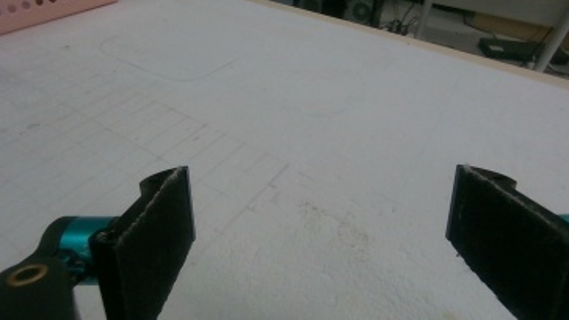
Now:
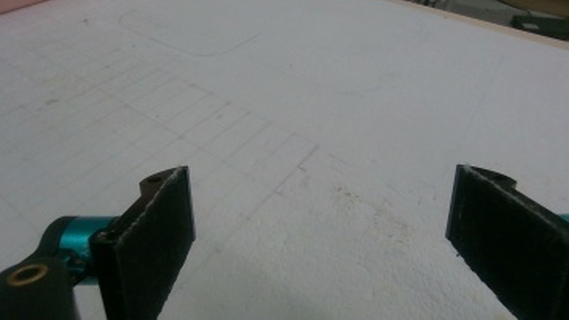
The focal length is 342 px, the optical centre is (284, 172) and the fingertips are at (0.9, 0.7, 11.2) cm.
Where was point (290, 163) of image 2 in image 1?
[262, 181]
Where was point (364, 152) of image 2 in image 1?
[330, 170]
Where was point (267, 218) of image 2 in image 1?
[239, 232]
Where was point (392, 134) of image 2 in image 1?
[356, 152]
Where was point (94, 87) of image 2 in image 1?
[76, 111]
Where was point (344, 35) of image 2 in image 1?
[314, 60]
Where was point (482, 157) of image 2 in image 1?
[437, 173]
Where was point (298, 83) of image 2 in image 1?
[271, 106]
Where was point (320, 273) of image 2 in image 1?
[288, 281]
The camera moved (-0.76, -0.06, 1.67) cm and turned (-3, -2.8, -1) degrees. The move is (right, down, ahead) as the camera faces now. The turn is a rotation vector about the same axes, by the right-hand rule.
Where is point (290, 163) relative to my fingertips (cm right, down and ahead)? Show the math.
Match in image 1: (262, 181)
Lens distortion: small, but there's too little parallax to triangulate reliably
Depth by eye ~ 21.1 cm
Right of the camera = (x - centre x) * depth / focal length = (290 - 284) * 21.1 / 342 = 0.4 cm
Down from the camera = (y - centre y) * depth / focal length = (163 - 172) * 21.1 / 342 = -0.6 cm
Offset = (right, down, depth) - fingertips = (0.4, -0.6, 21.1) - (0.9, 0.7, 11.2) = (-0.5, -1.3, 9.9) cm
Is that point where the fingertips would close? no
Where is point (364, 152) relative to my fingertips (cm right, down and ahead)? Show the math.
Match in image 1: (330, 170)
Lens distortion: small
Corrected for the turn = (330, 170) rotated by (3, 2.8, 1) degrees = (347, 153)
Parallax in x = 347 - 364 = -17 px
Pixels from centre = 347 - 284 = 63 px
Depth = (focal length * move right - pixels from centre * move ahead) / parallax = (342 * (-0.76) - 63 * 1.67) / (-17) = (-259.92 - 105.21) / (-17) = -365.13 / (-17) = 21.5 cm
Right of the camera = (x - centre x) * depth / focal length = (364 - 284) * 21.5 / 342 = 5.0 cm
Down from the camera = (y - centre y) * depth / focal length = (152 - 172) * 21.5 / 342 = -1.3 cm
Offset = (right, down, depth) - fingertips = (5.0, -1.3, 21.5) - (0.9, 0.7, 11.2) = (4.1, -2.0, 10.3) cm
Is that point where the fingertips would close? no
